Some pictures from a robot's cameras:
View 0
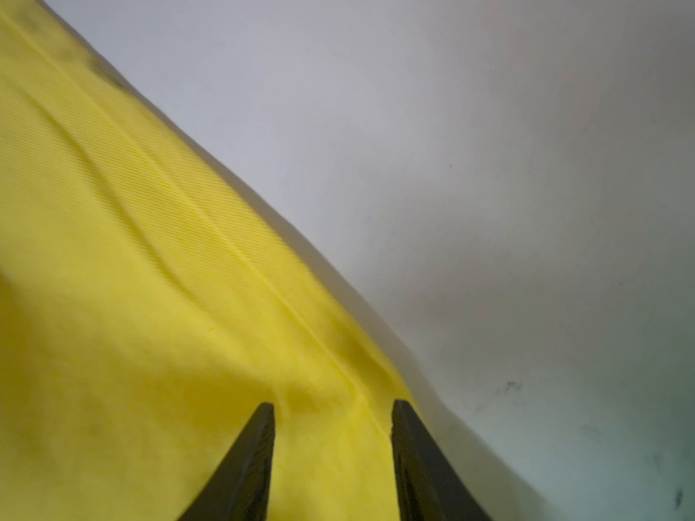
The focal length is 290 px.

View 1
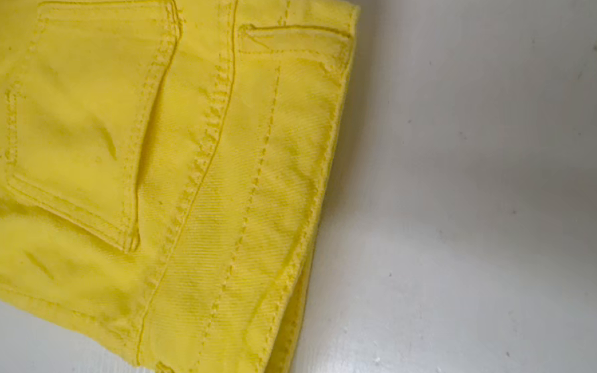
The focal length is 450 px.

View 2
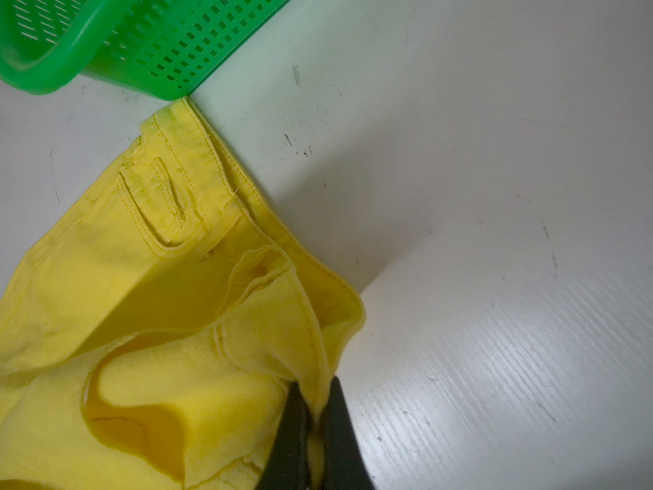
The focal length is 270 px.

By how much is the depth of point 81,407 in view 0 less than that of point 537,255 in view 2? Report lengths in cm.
3.0 centimeters
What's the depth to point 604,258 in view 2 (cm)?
13.9 centimeters
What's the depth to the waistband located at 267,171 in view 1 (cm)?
19.0 centimeters
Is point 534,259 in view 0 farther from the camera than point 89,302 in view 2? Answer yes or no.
No
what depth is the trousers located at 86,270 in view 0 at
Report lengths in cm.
12.0 centimeters
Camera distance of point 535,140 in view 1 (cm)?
16.8 centimeters
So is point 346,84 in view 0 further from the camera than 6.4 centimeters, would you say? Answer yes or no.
Yes
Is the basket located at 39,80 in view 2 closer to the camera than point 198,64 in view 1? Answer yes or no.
Yes
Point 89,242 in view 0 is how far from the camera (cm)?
12.0 centimeters
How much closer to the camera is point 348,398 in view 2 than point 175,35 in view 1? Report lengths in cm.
4.5 centimeters
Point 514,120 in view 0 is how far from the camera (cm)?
14.4 centimeters
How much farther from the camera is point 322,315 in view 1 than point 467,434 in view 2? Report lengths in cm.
4.5 centimeters
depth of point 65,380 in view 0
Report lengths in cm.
11.6 centimeters
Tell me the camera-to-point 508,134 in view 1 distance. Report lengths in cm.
17.1 centimeters
